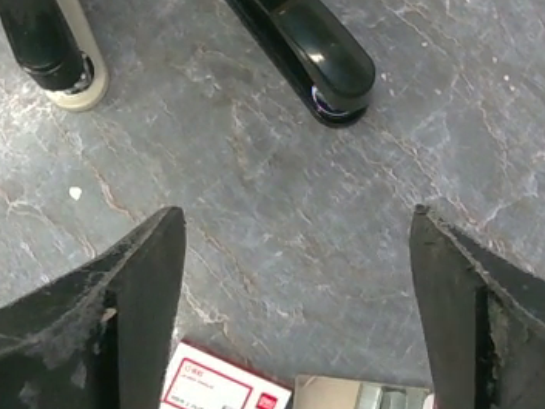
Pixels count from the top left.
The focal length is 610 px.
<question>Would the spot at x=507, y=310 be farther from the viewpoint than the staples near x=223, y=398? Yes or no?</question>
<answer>no</answer>
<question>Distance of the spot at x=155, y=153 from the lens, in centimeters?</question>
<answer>The camera is 35.5 cm from the spot at x=155, y=153.</answer>
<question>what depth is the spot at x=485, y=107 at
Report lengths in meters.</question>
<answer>0.362 m, roughly.</answer>
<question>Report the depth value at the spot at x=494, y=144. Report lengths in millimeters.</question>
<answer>Somewhere near 362 mm.</answer>
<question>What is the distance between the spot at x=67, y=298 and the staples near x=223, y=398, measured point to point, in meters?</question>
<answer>roughly 0.267 m</answer>
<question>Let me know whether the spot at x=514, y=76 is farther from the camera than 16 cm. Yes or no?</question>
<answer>yes</answer>
